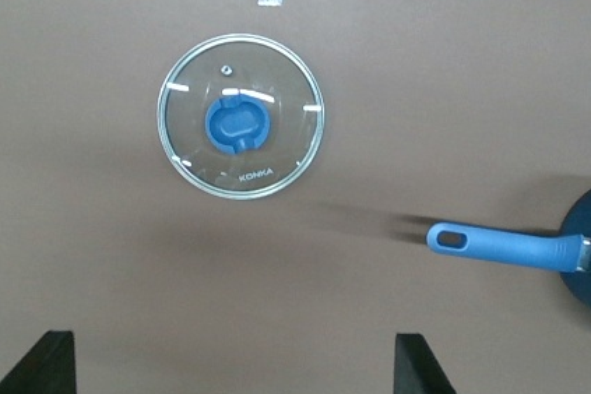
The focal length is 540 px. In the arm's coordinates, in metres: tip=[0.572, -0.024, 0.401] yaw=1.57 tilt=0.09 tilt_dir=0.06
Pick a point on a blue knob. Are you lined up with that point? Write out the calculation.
Blue knob: at (236, 119)
Going straight down, the gripper lands at: (258, 136)
Error right in the picture ≈ -0.020 m
Error up in the picture ≈ 0.016 m
Picture right, in the arm's axes = (cos(yaw), sin(yaw)) = (cos(1.57), sin(1.57)) = (0.001, 1.000)
Picture up, in the arm's axes = (-sin(yaw), cos(yaw)) = (-1.000, 0.001)
Move = error right * picture right + error up * picture up = -0.020 * (0.001, 1.000) + 0.016 * (-1.000, 0.001) = (-0.016, -0.020) m
New position = tip + move = (0.572, -0.024) + (-0.016, -0.020) = (0.556, -0.044) m
Length of the move = sqrt((-0.016)^2 + (-0.020)^2) = 0.026 m
Lined up (within 0.02 m)? 0.026 >= 0.02, so no
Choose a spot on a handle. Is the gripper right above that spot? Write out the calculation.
Handle: at (566, 252)
Going straight down, the gripper lands at: (258, 136)
Error right in the picture ≈ 0.286 m
Error up in the picture ≈ -0.110 m
Picture right, in the arm's axes = (cos(yaw), sin(yaw)) = (cos(1.57), sin(1.57)) = (0.001, 1.000)
Picture up, in the arm's axes = (-sin(yaw), cos(yaw)) = (-1.000, 0.001)
Move = error right * picture right + error up * picture up = 0.286 * (0.001, 1.000) + (-0.110) * (-1.000, 0.001) = (0.110, 0.286) m
New position = tip + move = (0.572, -0.024) + (0.110, 0.286) = (0.682, 0.262) m
Length of the move = sqrt(0.110^2 + 0.286^2) = 0.306 m
Lined up (within 0.02 m)? 0.306 >= 0.02, so no
